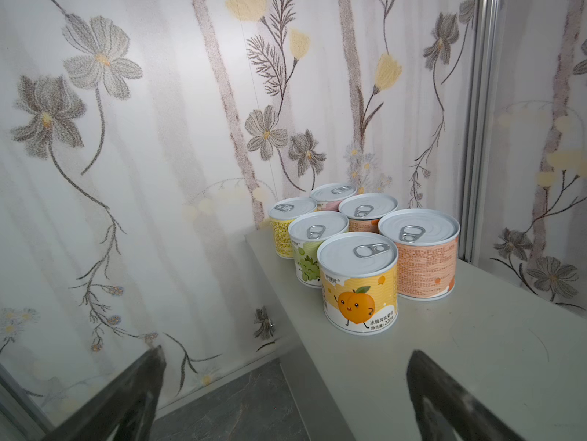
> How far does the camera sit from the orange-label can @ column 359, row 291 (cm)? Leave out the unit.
21.4
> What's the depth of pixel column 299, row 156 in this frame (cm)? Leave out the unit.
56.8
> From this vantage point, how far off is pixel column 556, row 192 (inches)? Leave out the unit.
24.3
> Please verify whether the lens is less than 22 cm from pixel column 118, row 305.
Nope.
